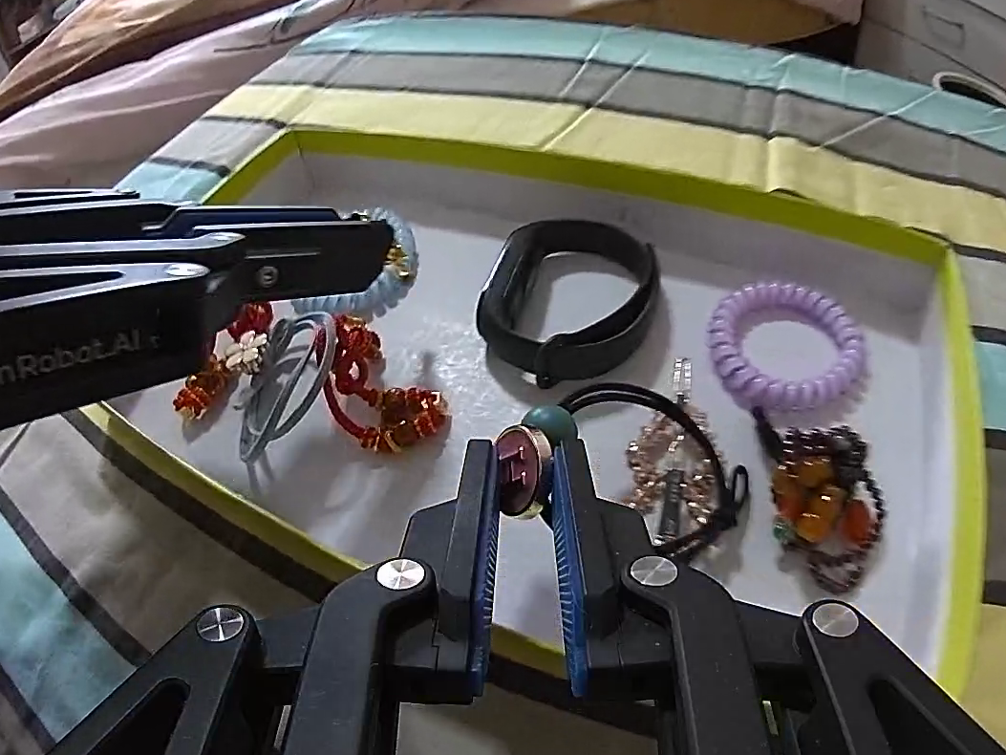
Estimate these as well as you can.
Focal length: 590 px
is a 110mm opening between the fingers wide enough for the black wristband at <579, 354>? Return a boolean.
True

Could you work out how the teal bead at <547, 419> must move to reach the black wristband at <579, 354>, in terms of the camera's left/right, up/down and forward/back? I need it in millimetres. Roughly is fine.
Right by 11mm; up by 12mm; forward by 37mm

